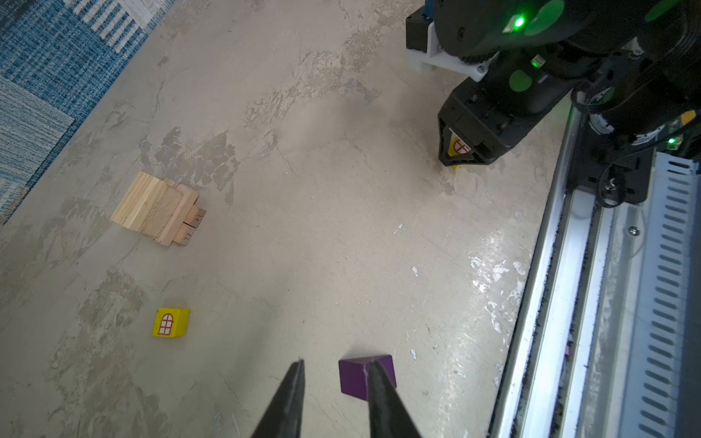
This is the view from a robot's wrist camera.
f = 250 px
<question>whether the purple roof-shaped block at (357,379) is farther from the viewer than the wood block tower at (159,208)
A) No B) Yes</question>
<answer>A</answer>
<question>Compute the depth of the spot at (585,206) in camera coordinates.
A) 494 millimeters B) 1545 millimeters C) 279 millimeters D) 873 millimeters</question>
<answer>C</answer>
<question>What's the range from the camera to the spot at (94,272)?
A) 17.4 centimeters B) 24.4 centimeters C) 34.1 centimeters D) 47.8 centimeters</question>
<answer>C</answer>
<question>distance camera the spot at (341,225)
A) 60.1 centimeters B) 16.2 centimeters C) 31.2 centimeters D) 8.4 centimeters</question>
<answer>C</answer>
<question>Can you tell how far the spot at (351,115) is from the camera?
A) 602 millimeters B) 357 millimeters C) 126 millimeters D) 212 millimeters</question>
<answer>B</answer>
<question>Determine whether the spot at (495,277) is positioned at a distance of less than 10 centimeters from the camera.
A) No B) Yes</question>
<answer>A</answer>
